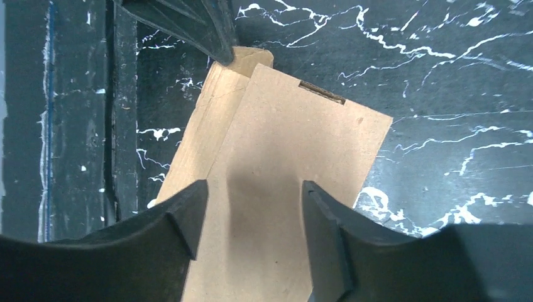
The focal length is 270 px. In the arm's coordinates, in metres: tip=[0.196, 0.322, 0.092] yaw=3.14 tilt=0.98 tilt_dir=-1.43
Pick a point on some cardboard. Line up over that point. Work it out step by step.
Cardboard: pixel (293, 134)
Where the gripper would land: (261, 185)
Offset right in the picture ≈ 0.020 m
Offset up in the picture ≈ 0.031 m
Picture right, in the arm's axes = (cos(yaw), sin(yaw)) = (cos(3.14), sin(3.14)) = (-1.000, 0.002)
Picture up, in the arm's axes = (-sin(yaw), cos(yaw)) = (-0.002, -1.000)
Move = offset right × picture right + offset up × picture up = 0.020 × (-1.000, 0.002) + 0.031 × (-0.002, -1.000) = (-0.020, -0.031) m
Goal = tip + move = (0.196, 0.322) + (-0.020, -0.031) = (0.176, 0.291) m
Distance to move = √((-0.020)² + (-0.031)²) = 0.037 m
Lined up before the move (within 0.02 m)? 0.037 ≥ 0.02, so no
